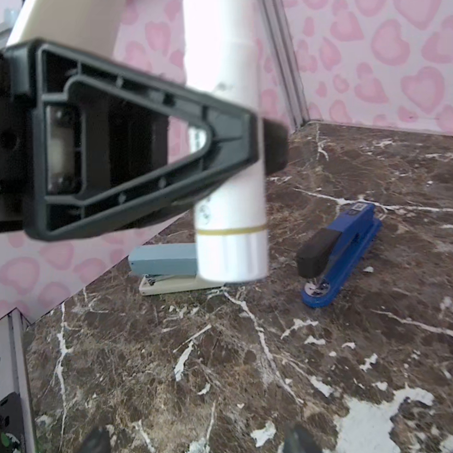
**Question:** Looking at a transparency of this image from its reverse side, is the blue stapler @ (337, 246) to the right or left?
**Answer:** left

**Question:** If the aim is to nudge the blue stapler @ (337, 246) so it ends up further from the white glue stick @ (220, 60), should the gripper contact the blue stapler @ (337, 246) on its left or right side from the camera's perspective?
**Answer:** left

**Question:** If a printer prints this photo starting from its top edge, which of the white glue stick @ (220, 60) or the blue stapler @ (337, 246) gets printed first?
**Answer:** the white glue stick

